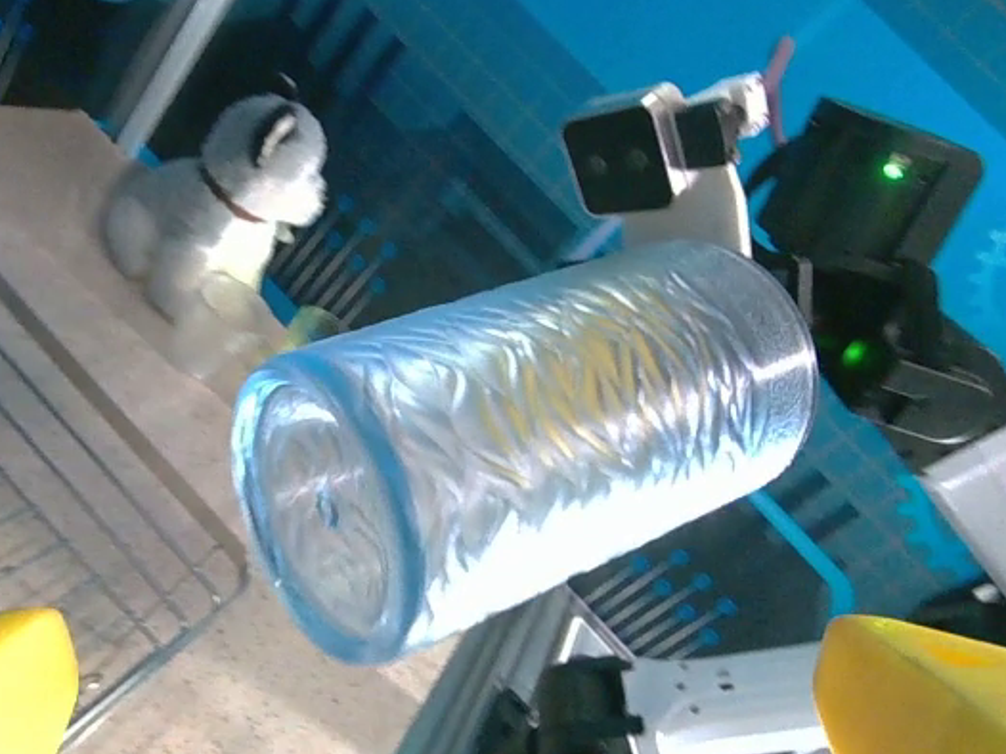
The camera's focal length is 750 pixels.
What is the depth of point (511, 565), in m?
0.147
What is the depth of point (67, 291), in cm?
64.3
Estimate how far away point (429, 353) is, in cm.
15.1
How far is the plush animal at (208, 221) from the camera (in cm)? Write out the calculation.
True size ≈ 22.8 cm
Edges: (126, 277), (326, 143)
Size in the image = √((326 - 126)² + (277 - 143)²) = 241 px
Distance from the camera = focal length × true size / size in the image = 750 × 22.8 / 241 = 71.0 cm
